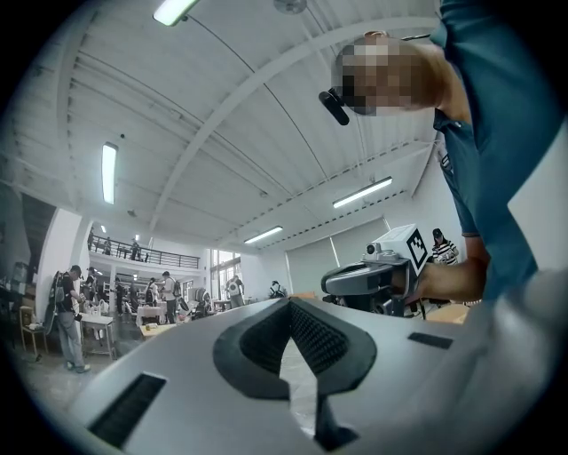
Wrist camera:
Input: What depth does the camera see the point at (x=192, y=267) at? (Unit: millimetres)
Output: ~5092 millimetres.
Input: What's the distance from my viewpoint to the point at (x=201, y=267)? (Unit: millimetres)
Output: ~5171 millimetres.
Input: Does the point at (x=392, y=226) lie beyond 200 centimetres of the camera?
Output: Yes.
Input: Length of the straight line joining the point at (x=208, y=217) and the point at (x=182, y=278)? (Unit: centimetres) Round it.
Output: ~439 centimetres.
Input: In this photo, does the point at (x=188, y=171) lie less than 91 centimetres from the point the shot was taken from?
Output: No.
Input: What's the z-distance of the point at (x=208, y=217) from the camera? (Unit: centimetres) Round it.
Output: ~259 centimetres.
